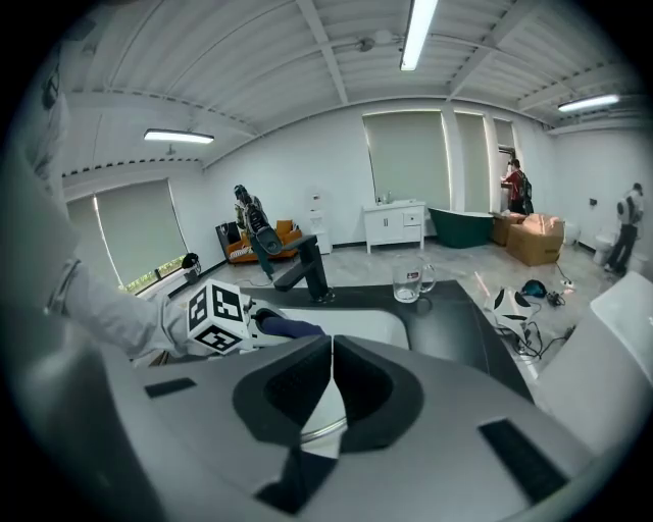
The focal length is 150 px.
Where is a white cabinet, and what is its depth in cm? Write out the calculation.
Location: (397, 227)
Opposite edges: (393, 203), (397, 243)
Size in pixels = sqrt((397 - 393)^2 + (243 - 203)^2) = 40 px
Actual size ≈ 63.3 cm
Depth = focal length * actual size / size in pixels = 150 * 63.3 / 40 = 237.4 cm
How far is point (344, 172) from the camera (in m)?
2.505
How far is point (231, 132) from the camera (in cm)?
212.3
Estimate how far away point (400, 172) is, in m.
2.375
